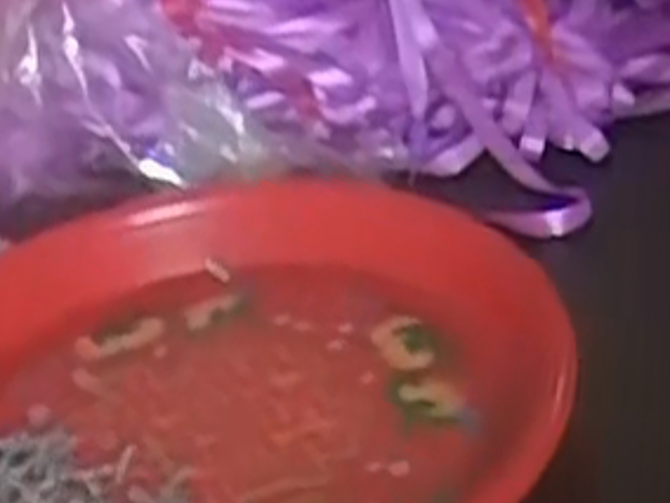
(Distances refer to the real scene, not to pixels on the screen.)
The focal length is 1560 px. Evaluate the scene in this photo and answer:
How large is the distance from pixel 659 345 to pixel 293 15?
0.473 meters

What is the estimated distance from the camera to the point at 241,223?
587mm

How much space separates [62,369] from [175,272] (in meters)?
0.059

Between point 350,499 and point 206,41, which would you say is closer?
point 350,499

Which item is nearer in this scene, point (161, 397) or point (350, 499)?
point (350, 499)

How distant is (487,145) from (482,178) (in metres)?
0.014

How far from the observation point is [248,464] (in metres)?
0.495

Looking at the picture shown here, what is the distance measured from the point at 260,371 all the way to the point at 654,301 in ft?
1.554

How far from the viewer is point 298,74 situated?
2.076 feet

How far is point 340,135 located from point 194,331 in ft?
0.436

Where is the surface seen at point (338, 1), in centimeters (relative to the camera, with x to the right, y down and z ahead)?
(0.2, -10.1, 63.4)

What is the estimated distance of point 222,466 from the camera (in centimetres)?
49.5

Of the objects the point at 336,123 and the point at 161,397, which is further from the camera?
the point at 336,123

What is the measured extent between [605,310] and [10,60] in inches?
18.70

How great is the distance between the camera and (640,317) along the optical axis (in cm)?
97.3

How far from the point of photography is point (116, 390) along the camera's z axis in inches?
21.29

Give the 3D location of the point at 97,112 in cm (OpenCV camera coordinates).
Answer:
(-9.5, -5.6, 63.7)

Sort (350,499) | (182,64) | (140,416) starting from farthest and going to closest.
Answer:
(182,64), (140,416), (350,499)

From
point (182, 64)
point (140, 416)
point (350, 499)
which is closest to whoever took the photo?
point (350, 499)

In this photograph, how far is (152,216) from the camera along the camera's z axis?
58.5 cm

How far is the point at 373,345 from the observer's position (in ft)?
1.752

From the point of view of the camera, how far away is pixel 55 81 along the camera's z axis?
0.619 meters

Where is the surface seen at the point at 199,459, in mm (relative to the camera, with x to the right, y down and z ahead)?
(-44, 67, 502)
